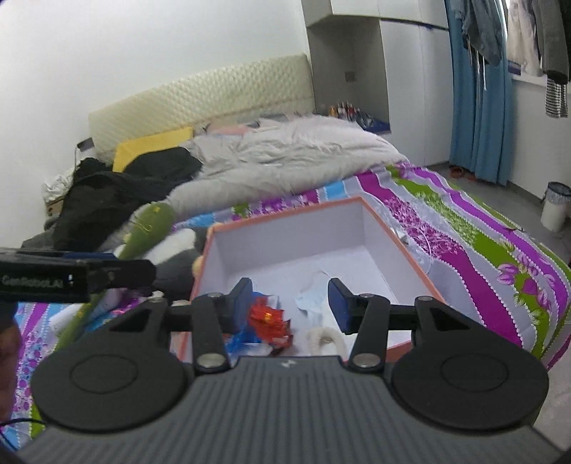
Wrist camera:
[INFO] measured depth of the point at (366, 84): 1.86 m
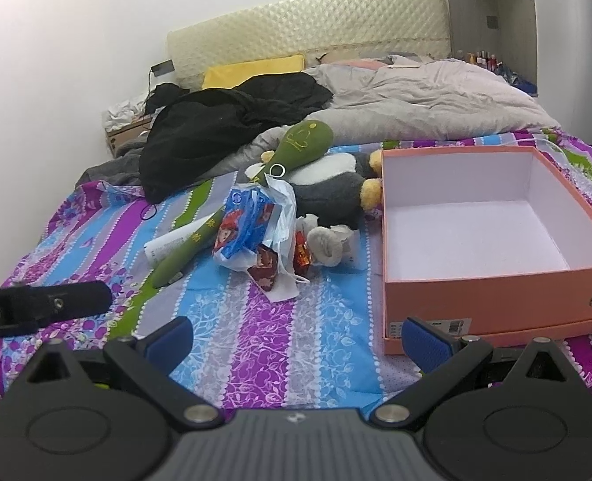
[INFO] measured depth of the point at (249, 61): 1.85 m
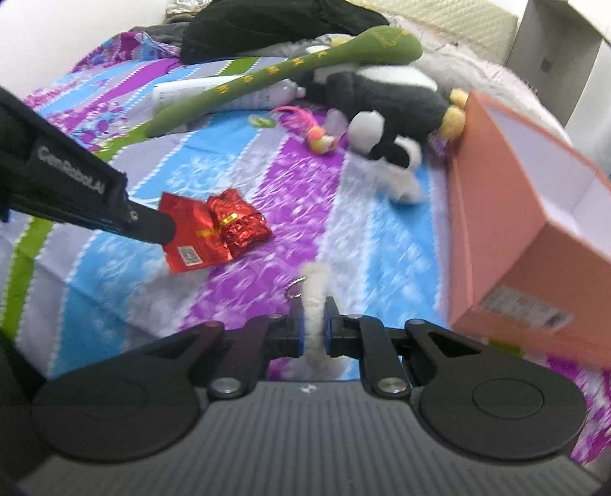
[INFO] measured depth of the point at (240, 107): 0.38 m
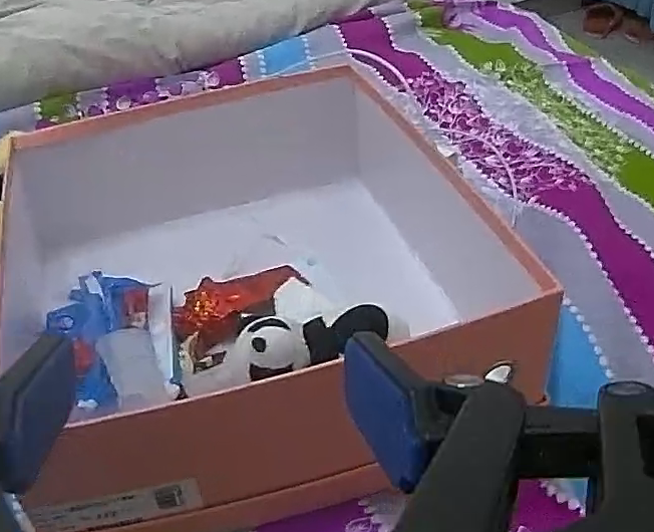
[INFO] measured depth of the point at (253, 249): 0.63 m
